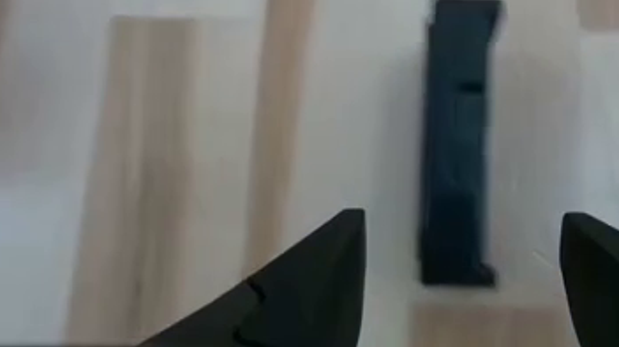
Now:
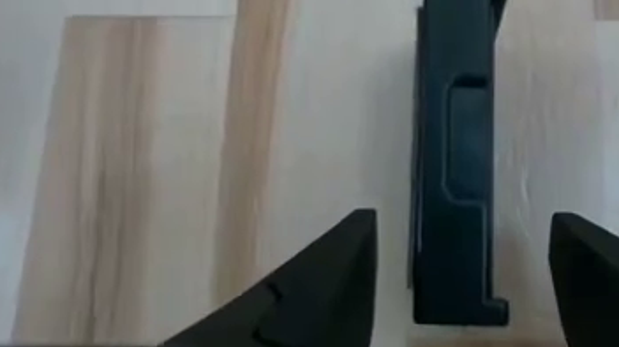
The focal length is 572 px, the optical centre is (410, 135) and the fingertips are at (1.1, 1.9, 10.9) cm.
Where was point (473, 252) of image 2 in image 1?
[469, 229]
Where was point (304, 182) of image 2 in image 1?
[324, 168]
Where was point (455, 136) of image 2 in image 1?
[459, 133]
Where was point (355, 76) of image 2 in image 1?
[369, 76]
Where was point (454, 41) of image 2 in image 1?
[457, 54]
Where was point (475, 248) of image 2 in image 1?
[470, 226]
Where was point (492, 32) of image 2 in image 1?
[488, 46]
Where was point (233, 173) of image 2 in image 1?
[262, 160]
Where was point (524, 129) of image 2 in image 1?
[516, 123]
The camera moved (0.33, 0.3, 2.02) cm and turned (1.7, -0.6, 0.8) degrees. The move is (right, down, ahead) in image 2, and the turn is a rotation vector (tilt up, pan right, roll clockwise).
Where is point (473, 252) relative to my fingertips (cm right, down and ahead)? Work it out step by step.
Match in image 1: (469, 229)
Lens distortion: small
With the camera's turn undone = (469, 229) rotated by (-1.7, 0.6, -0.8) degrees = (477, 246)
Disparity in y = 246 − 252 = -6 px, too small to triangulate
Depth by eye ≈ 9.6 cm
Right of the camera = (x − centre x) × depth / focal length = (473 − 410) × 9.6 / 572 = 1.1 cm
Down from the camera = (y − centre y) × depth / focal length = (252 − 135) × 9.6 / 572 = 2.0 cm
From the fingertips = (right, down, depth) − fingertips = (1.1, 2.0, 9.6) − (1.1, 1.9, 10.9) = (0.0, 0.1, -1.3) cm
Is that point where the fingertips would close? yes
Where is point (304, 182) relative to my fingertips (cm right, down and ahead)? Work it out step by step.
Match in image 1: (324, 168)
Lens distortion: small
With the camera's turn undone = (324, 168) rotated by (-1.7, 0.6, -0.8) degrees = (331, 186)
Disparity in x = 331 − 304 = 27 px
Pixels from centre = 331 − 410 = -79 px
Depth = (focal length × move right − pixels from centre × move ahead) / disparity = (572 × 0.33 − (-79) × 2.02) / 27 = (188.76 − (-159.58)) / 27 = 348.34 / 27 = 12.9 cm
Right of the camera = (x − centre x) × depth / focal length = (304 − 410) × 12.9 / 572 = -2.4 cm
Down from the camera = (y − centre y) × depth / focal length = (182 − 135) × 12.9 / 572 = 1.1 cm
From the fingertips = (right, down, depth) − fingertips = (-2.4, 1.1, 12.9) − (1.1, 1.9, 10.9) = (-3.5, -0.8, 2.0) cm
Is that point where the fingertips would close? no
